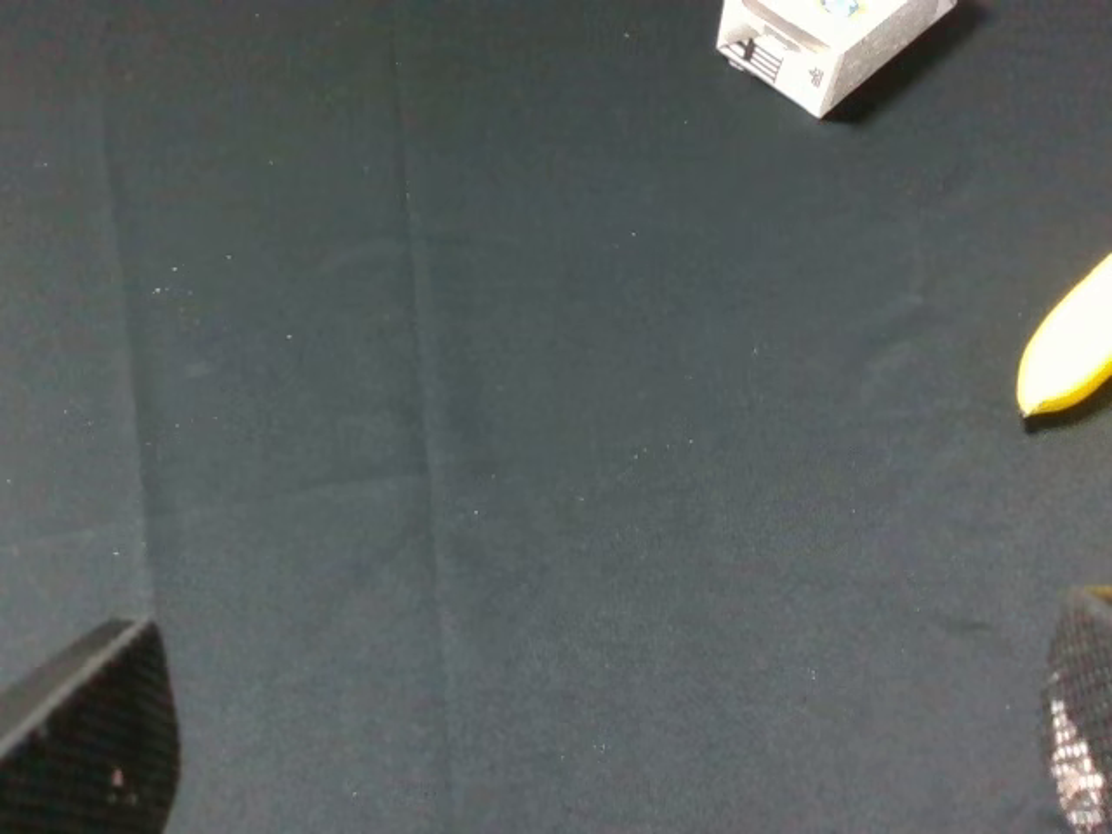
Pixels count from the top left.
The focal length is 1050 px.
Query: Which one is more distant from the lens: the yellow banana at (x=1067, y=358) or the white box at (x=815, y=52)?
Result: The white box, I'd say.
